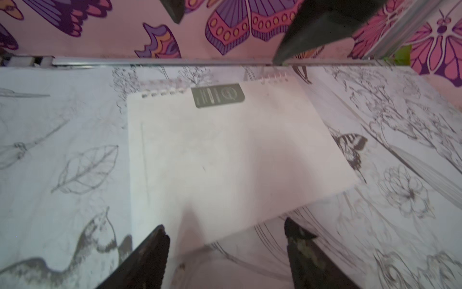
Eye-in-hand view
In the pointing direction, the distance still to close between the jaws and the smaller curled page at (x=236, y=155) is 2.8 inches.
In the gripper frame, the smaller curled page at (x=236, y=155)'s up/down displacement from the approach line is 0.3 inches up.
